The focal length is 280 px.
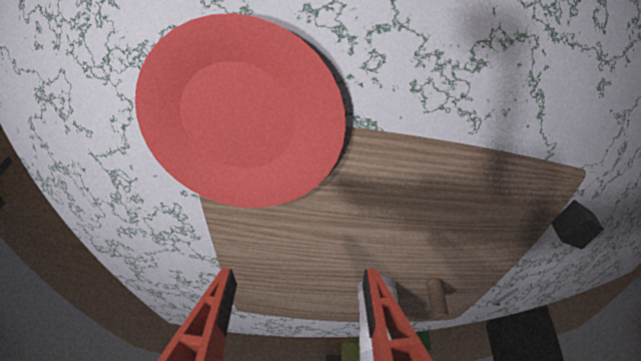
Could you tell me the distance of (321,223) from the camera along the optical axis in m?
0.308

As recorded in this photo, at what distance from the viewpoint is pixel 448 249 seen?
33.8cm

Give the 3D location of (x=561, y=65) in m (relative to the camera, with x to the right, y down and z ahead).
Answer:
(0.213, -0.101, 0.171)

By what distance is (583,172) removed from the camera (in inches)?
9.62

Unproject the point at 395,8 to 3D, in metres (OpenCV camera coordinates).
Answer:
(0.051, -0.117, 0.164)

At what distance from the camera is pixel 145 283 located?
462 millimetres

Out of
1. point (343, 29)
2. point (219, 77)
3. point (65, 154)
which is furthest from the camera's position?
point (65, 154)

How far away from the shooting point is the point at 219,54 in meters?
0.183

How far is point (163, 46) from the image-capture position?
167 millimetres

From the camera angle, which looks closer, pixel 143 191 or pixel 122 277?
pixel 143 191

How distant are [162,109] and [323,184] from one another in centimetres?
16.2

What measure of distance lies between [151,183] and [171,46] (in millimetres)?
171

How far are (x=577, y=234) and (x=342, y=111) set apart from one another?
362 mm

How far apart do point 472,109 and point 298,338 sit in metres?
2.706

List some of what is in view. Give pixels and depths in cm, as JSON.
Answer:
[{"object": "cylinder", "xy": [437, 299], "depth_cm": 36.0}, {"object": "hex key", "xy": [503, 298], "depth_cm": 45.2}, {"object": "plate", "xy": [239, 110], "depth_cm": 21.7}, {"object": "block", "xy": [577, 226], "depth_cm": 25.8}]

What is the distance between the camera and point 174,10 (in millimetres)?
164

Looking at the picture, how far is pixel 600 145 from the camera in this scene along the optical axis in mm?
217

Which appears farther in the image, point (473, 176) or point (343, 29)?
point (473, 176)
